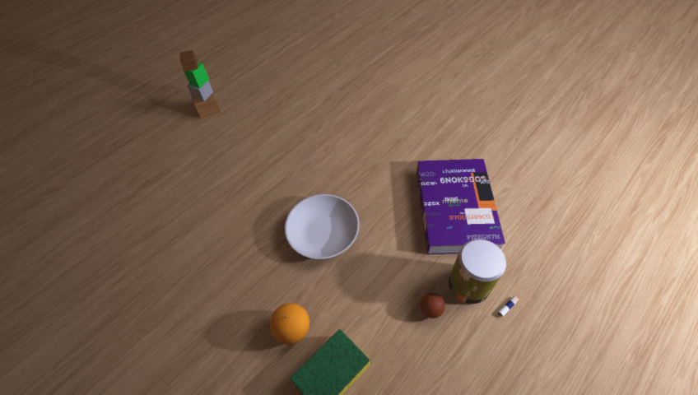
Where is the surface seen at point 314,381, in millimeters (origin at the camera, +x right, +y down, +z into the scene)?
(-52, 281, 615)

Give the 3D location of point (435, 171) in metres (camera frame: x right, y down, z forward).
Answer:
(0.180, -0.054, 0.834)

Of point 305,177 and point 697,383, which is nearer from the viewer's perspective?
point 697,383

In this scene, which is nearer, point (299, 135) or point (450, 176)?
point (450, 176)

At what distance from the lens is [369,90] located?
40.79 inches

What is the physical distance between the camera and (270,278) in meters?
0.754

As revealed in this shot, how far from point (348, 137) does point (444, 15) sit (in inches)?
22.19

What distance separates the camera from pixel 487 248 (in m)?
0.649

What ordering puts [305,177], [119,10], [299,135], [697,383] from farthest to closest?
[119,10] > [299,135] > [305,177] > [697,383]

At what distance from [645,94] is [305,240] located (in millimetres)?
900

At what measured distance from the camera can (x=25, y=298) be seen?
75.3cm

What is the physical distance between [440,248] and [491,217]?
4.59 inches

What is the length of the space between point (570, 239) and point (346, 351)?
1.574 feet

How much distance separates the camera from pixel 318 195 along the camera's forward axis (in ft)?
2.683

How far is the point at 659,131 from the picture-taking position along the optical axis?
3.003 feet

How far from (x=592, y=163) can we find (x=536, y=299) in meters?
0.362

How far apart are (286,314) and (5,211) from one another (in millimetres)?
696

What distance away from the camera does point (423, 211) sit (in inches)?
31.38

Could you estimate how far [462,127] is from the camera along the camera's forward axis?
0.948 m

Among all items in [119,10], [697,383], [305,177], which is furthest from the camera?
[119,10]

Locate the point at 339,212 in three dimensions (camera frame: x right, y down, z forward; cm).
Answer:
(-1.9, 3.1, 81.6)

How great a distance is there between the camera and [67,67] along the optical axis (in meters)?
1.146

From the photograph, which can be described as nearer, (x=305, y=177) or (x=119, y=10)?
(x=305, y=177)
